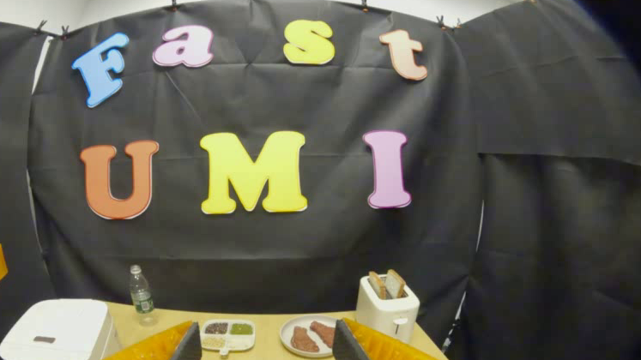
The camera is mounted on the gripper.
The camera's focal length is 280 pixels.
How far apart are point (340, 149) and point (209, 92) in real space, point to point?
Around 52.1 centimetres.
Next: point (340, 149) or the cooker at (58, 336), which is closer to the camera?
The cooker at (58, 336).
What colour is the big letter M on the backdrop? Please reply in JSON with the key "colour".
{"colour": "yellow"}
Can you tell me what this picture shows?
A table holding a bottle, a toaster with bread, a divided tray, a plate of food and a white appliance stands in front of a black curtain decorated with colourful letters, with orange gripper fingers at the bottom edge.
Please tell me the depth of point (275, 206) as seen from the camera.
Around 92.7 centimetres.
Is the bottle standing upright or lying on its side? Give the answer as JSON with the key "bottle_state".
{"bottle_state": "upright"}
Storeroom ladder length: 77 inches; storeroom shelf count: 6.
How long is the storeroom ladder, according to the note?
77 inches
